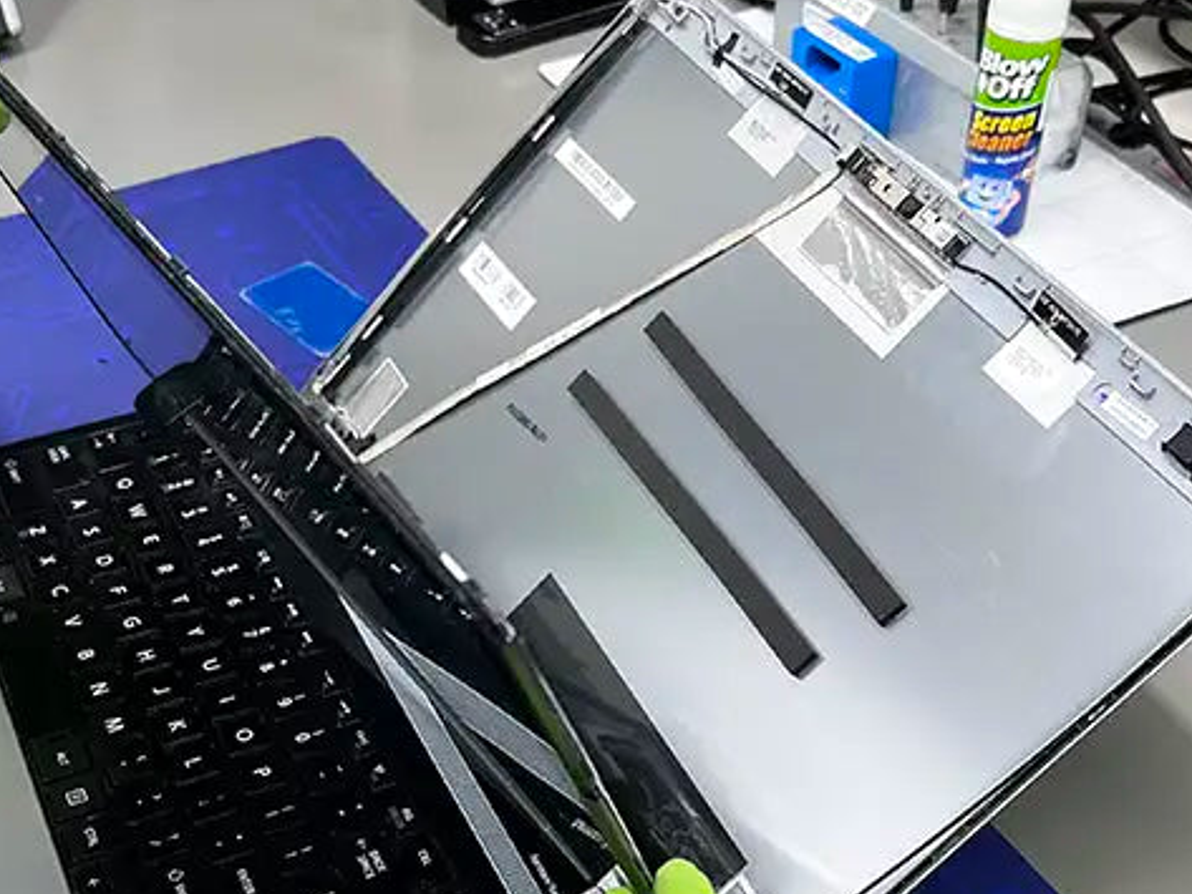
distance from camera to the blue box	101.7 cm
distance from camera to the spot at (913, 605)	72.0 cm
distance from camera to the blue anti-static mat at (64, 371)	97.0 cm
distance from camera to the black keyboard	78.1 cm
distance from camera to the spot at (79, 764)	79.4 cm
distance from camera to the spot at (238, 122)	111.8 cm
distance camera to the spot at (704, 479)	76.2 cm
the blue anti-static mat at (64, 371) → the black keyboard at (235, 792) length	26.3 cm
